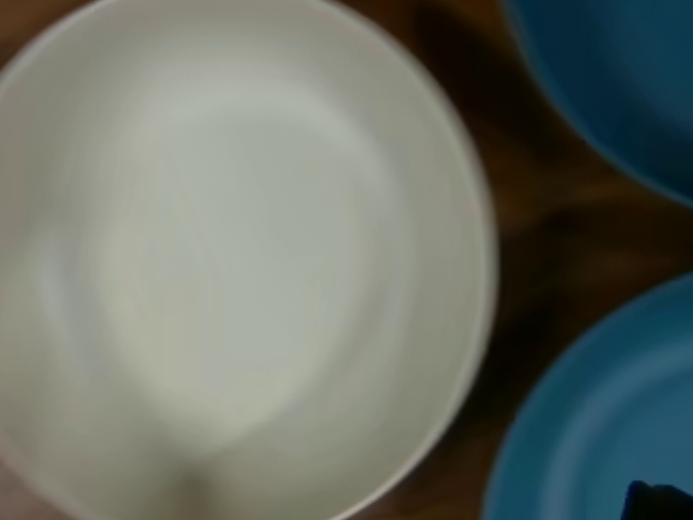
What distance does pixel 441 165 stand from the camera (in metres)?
0.26

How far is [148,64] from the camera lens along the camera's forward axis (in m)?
0.28

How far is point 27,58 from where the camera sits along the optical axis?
251mm

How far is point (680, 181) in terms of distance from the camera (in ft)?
0.89

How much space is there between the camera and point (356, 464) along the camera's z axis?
281mm

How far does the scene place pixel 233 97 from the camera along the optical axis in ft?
0.96

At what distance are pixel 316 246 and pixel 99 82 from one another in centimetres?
10.9

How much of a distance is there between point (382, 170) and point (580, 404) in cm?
11.8

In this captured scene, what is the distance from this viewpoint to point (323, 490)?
0.28m

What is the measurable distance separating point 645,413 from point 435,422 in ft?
0.30

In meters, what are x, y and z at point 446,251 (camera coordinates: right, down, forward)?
(0.038, -0.003, 0.276)

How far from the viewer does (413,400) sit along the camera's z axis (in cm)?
27.1

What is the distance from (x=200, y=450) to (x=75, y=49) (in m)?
0.17

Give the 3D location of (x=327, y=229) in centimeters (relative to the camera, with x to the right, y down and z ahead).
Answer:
(-0.8, -1.2, 28.8)

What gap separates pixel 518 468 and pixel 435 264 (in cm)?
8.1

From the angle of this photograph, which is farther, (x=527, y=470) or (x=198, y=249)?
(x=198, y=249)

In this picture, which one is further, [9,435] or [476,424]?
[476,424]

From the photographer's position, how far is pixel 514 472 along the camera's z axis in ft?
0.86

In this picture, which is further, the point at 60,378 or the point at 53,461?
the point at 60,378

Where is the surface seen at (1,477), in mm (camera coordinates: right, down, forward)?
(-152, 95, 302)

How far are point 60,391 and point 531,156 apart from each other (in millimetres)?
212
